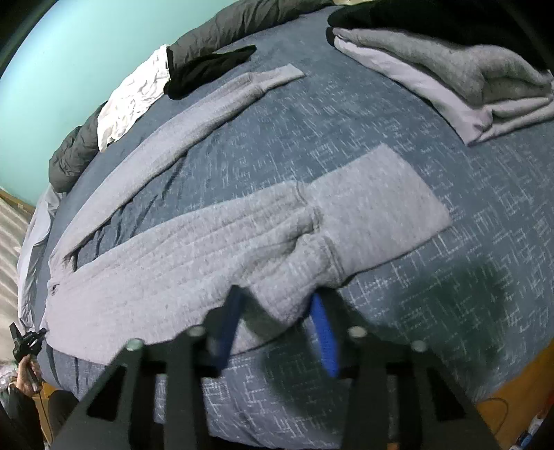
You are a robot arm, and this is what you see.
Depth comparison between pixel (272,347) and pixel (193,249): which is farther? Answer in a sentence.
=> Of the two, pixel (272,347) and pixel (193,249), the farther is pixel (193,249).
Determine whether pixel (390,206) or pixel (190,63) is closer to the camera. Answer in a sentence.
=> When pixel (390,206) and pixel (190,63) are compared by distance to the camera, the closer is pixel (390,206).
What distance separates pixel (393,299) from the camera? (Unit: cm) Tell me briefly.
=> The camera sees pixel (393,299) at a depth of 10.5 centimeters.
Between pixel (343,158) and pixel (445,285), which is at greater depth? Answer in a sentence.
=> Checking pixel (343,158) against pixel (445,285), the farther from the camera turns out to be pixel (343,158).
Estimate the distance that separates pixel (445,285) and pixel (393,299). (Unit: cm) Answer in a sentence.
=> A string stretched from pixel (445,285) to pixel (393,299) would measure 3.4 centimeters.
